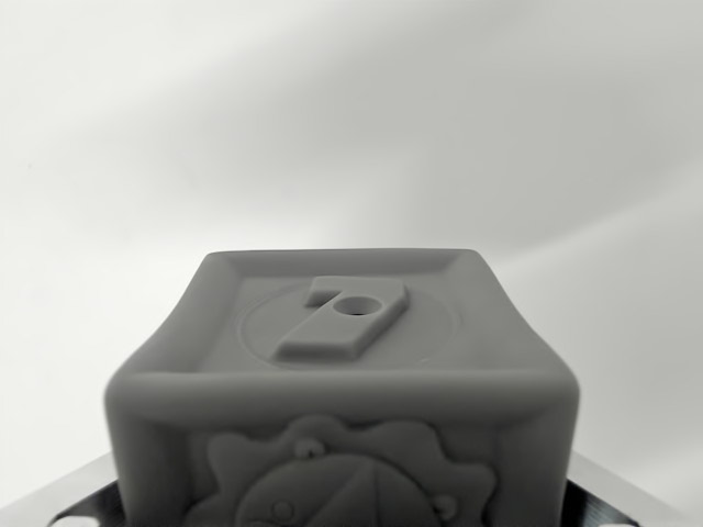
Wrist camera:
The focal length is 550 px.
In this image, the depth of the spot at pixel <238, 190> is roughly 19.6cm.
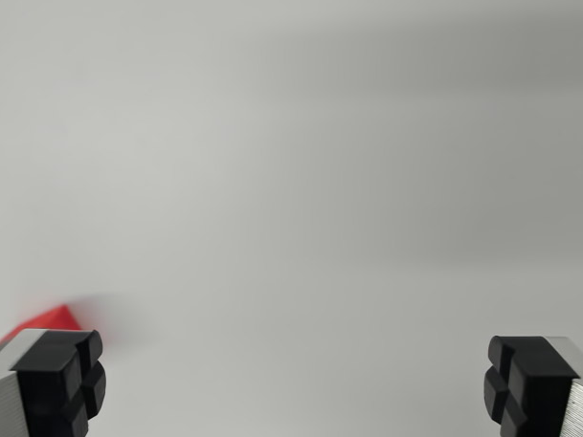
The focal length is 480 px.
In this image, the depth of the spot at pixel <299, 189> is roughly 40.8cm.
